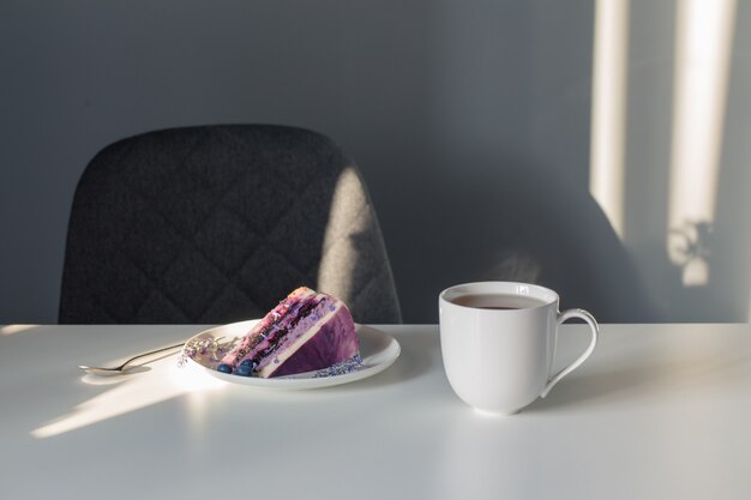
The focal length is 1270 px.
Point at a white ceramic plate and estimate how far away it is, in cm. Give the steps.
Position in the image: (229, 333)
Edges: (184, 353), (395, 360)
Size in the image = sqrt((395 - 184)^2 + (360 - 353)^2) = 211 px
Physical size: about 17.7 cm
Depth = focal length * physical size / size in the image = 1270 * 17.7 / 211 = 106.5 cm
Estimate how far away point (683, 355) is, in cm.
108.2
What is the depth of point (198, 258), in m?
1.477
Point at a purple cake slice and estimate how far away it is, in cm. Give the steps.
Position in the image: (296, 337)
Edges: (220, 366), (350, 318)
Size in the image = sqrt((350 - 220)^2 + (366 - 318)^2) = 139 px
Physical size: about 11.2 cm
Depth = focal length * physical size / size in the image = 1270 * 11.2 / 139 = 102.3 cm
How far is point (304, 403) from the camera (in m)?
0.979
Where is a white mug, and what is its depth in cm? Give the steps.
Position in the image: (504, 343)
Edges: (440, 342), (595, 344)
Size in the image = sqrt((595 - 440)^2 + (344 - 342)^2) = 155 px
Physical size: about 11.3 cm
Depth = focal length * physical size / size in the image = 1270 * 11.3 / 155 = 92.6 cm
